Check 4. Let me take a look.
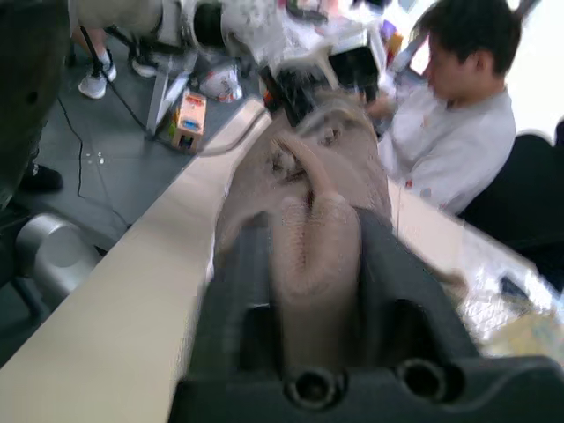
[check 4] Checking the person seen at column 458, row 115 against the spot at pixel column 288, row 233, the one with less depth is the spot at pixel column 288, row 233.
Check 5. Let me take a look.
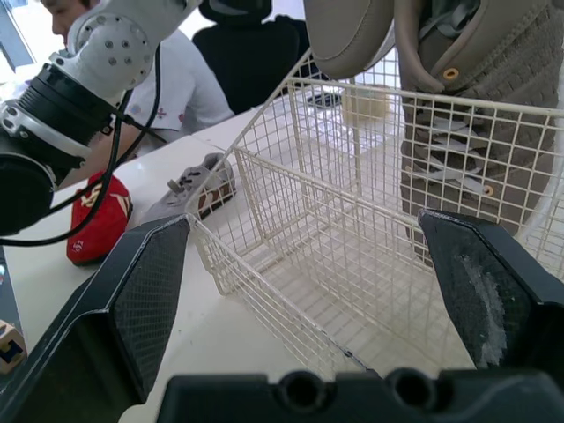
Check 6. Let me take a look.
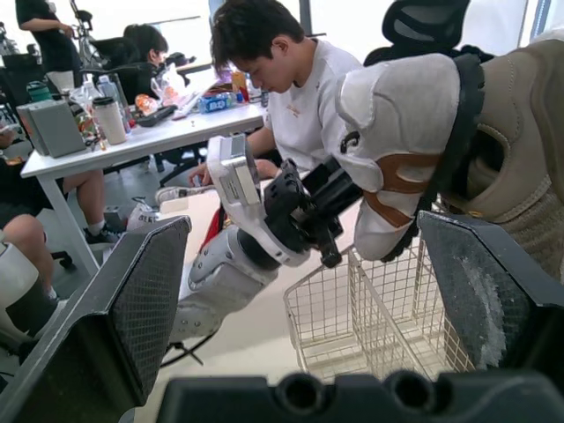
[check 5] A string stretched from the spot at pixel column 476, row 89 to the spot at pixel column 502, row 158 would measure forty-six millimetres.
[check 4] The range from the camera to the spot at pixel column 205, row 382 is fifty-one millimetres.
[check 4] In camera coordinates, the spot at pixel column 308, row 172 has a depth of ninety-four millimetres.
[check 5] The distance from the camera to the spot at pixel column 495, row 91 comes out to one hundred eighty-nine millimetres.
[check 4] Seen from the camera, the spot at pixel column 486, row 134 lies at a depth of seven hundred ninety-nine millimetres.
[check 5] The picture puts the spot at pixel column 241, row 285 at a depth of three hundred fifty-eight millimetres.
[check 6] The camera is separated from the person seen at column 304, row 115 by one thousand forty-three millimetres.
